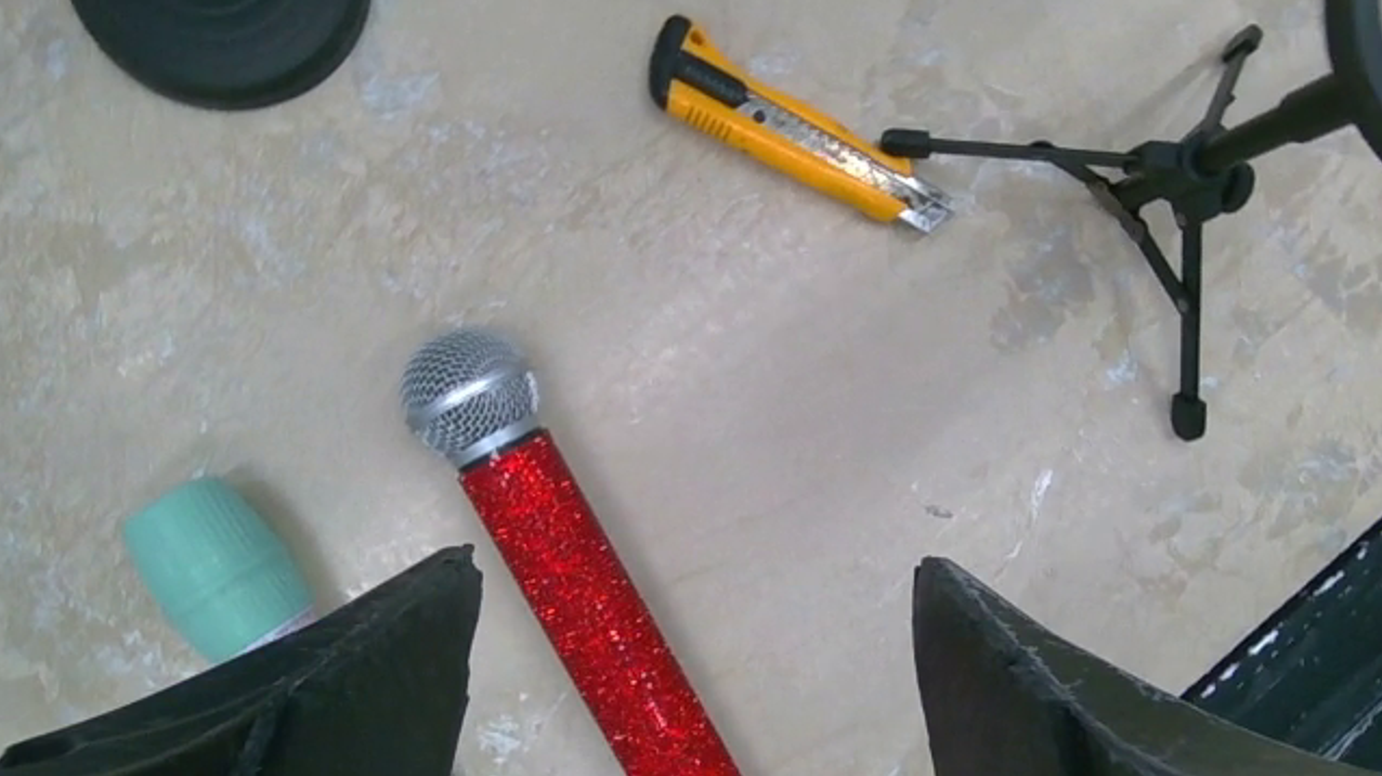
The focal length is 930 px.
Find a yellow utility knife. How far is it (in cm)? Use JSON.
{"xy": [728, 107], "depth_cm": 38.9}
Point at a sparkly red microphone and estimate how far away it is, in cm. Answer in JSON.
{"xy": [466, 384], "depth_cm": 33.2}
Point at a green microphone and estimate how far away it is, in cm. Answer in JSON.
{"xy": [224, 584], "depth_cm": 32.2}
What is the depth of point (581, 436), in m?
0.388
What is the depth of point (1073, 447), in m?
0.428
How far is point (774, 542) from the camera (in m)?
0.400
